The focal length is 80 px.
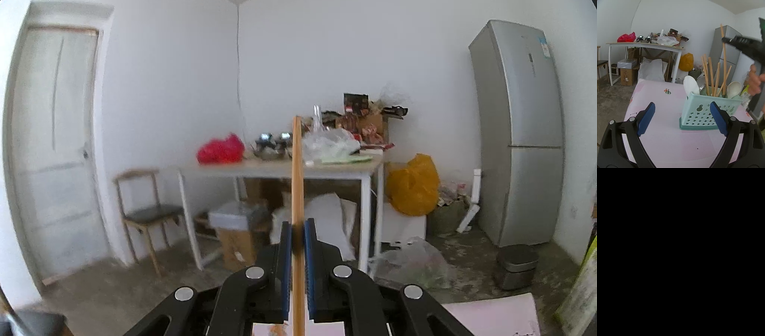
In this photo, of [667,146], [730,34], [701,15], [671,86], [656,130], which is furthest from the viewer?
[701,15]

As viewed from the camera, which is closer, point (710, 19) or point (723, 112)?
point (723, 112)

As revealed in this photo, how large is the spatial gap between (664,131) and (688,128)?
7.8 centimetres

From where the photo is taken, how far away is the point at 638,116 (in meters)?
0.08

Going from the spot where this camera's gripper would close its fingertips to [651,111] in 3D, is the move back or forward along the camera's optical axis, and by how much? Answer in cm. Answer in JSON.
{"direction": "back", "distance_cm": 2.9}

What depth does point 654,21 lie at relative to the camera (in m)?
1.60

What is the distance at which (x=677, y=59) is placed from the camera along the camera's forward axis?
0.92m

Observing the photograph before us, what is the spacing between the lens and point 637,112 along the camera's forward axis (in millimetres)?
246

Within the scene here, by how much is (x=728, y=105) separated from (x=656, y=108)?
0.26 m

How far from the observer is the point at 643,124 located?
0.07 meters

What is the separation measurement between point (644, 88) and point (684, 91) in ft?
0.76

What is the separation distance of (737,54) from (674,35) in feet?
5.31

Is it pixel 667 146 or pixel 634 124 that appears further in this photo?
pixel 667 146

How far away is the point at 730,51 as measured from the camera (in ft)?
5.05

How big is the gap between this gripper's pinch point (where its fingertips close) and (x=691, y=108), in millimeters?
78

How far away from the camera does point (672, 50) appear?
86.5cm

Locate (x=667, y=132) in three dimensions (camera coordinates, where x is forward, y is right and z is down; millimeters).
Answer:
(210, -42, 151)

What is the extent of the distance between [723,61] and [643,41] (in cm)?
173.3

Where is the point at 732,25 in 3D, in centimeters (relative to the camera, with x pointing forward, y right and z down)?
(165.6, 171.8, -194.5)

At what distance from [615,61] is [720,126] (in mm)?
2309

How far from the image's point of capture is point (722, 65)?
169.1cm

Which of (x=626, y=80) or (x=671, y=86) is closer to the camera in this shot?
(x=671, y=86)

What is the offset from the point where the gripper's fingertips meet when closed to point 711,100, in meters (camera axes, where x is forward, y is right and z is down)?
(0.057, 0.073, 0.010)

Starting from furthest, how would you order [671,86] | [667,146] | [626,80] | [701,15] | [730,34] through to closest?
[701,15], [730,34], [626,80], [671,86], [667,146]

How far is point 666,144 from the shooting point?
172mm

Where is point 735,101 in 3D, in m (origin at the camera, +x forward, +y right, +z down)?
(0.197, 0.163, 0.054)

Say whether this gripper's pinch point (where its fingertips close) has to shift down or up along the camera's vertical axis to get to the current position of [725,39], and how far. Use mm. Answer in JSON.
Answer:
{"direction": "up", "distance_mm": 160}
